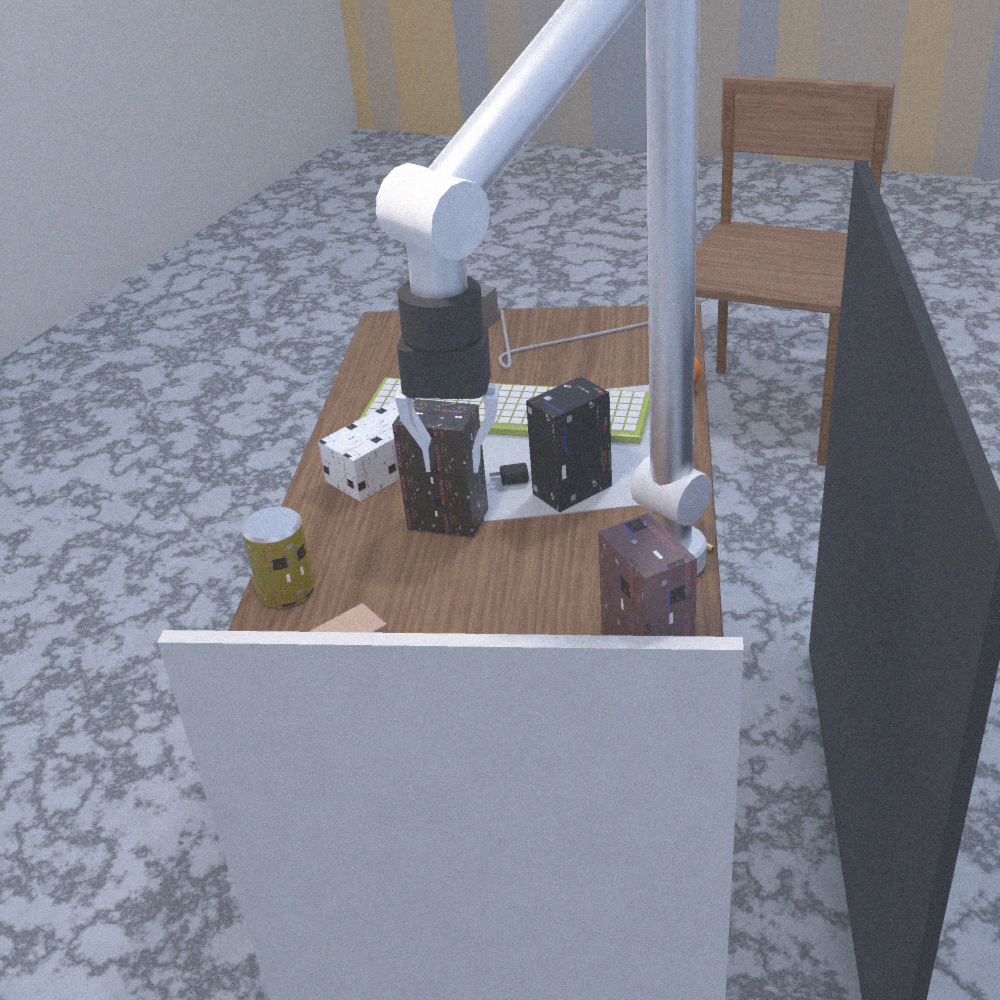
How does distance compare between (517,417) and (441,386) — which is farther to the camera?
(517,417)

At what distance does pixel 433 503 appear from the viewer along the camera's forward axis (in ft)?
5.27

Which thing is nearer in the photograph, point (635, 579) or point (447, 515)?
point (635, 579)

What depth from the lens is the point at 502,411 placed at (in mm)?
1855

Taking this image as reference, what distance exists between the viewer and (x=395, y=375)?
78.97 inches

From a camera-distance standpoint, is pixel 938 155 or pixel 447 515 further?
pixel 938 155

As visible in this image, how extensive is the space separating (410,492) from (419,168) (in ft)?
2.06

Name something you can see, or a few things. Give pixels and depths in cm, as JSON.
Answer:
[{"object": "charger", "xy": [511, 474], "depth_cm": 170.0}]

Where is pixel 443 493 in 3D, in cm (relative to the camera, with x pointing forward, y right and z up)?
(159.3, -7.4, 0.8)

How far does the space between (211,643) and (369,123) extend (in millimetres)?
4709

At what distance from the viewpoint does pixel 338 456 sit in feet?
5.57

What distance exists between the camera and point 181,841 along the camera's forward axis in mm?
2280

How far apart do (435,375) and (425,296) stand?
75mm

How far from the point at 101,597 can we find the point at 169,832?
793 millimetres

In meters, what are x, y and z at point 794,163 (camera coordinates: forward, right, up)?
(4.877, 1.177, 1.345)

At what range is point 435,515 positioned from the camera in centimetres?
161.8

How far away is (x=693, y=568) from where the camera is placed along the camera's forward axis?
127.8 centimetres

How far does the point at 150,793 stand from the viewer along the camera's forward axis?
238.4 cm
